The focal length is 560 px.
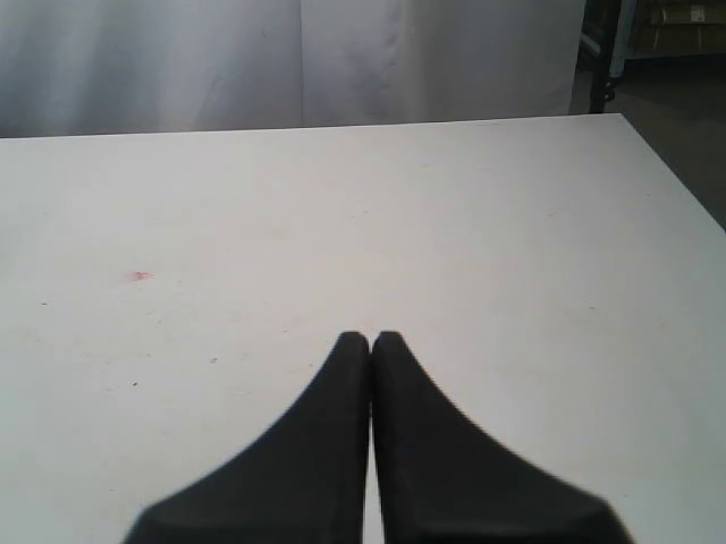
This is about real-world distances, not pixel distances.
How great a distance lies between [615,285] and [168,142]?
20.02 inches

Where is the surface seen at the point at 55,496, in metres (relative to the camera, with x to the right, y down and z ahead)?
(-0.161, 0.131, 0.297)

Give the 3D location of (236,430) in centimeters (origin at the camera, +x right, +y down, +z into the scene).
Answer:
(-7.2, 10.5, 32.5)

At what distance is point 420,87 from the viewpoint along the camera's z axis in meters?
0.815

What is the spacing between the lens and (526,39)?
2.665 ft

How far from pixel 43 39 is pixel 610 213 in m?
0.796

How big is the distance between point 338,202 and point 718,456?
1.148ft

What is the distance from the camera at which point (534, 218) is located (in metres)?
0.491

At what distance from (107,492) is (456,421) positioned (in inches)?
11.13

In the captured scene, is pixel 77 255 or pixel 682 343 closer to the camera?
pixel 682 343

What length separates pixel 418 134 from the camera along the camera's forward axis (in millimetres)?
649

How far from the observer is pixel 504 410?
1.071 ft

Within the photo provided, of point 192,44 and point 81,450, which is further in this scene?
point 192,44

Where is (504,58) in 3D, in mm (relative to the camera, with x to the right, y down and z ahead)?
(208, -279, 820)

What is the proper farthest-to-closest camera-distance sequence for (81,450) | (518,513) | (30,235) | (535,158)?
(535,158), (30,235), (81,450), (518,513)

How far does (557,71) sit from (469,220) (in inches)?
18.60

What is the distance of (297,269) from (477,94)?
1.689 feet

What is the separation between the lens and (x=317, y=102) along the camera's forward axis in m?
0.833

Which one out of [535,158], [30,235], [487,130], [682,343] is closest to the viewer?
[682,343]

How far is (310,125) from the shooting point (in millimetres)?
856

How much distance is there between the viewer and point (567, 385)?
33.9 cm

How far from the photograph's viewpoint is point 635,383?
0.338 meters

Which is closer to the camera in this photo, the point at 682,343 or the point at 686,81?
the point at 682,343
